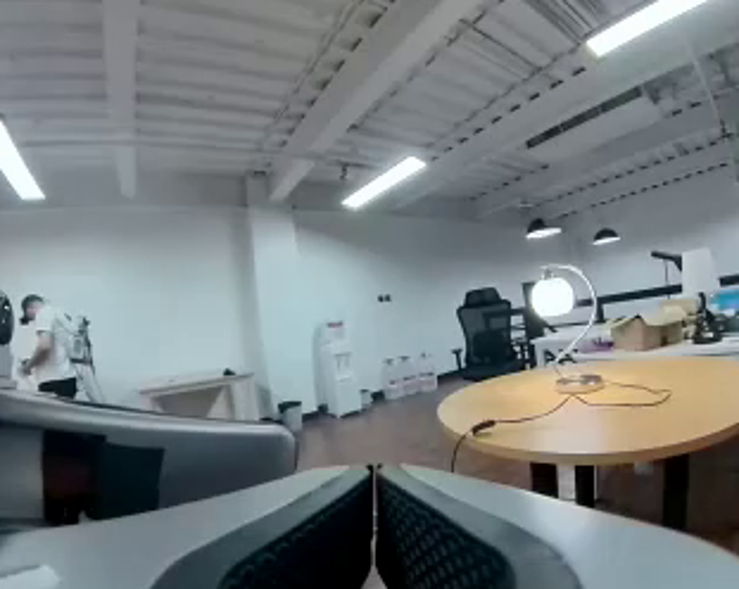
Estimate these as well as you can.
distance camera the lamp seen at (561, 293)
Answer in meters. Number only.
1.033
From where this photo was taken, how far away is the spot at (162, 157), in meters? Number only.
3.393
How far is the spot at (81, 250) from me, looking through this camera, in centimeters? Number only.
316.6
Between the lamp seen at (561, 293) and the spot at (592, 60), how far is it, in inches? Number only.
114.2
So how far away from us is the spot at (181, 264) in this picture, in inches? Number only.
147.0
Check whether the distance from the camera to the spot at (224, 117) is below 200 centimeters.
no
